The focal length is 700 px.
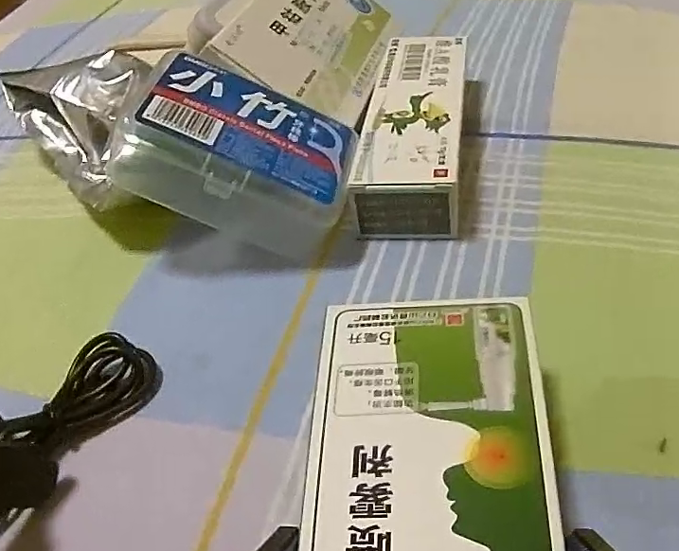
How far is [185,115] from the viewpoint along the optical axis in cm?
23.6

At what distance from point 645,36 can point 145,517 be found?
0.36 m

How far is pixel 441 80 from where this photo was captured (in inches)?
11.70

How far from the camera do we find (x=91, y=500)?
0.19m

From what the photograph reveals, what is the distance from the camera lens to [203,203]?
0.24m

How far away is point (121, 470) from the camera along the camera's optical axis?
0.660 feet

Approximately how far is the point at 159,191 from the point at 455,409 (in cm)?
14.3

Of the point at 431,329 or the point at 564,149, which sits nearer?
the point at 431,329

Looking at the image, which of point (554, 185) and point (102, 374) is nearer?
point (102, 374)

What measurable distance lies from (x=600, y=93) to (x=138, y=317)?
0.24m

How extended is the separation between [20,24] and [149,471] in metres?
0.52

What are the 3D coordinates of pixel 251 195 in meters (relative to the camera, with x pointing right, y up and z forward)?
(-0.030, 0.027, 0.239)

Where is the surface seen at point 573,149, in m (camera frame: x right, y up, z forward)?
(0.099, 0.057, 0.293)

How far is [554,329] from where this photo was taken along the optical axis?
218 mm

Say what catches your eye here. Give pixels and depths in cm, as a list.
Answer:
- blue label (239, 146): 23.8 cm
- green-and-white medicine box (437, 496): 12.9 cm

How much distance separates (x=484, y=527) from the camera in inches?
4.80

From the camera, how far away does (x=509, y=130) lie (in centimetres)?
30.9

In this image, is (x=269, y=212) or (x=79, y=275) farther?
(x=79, y=275)
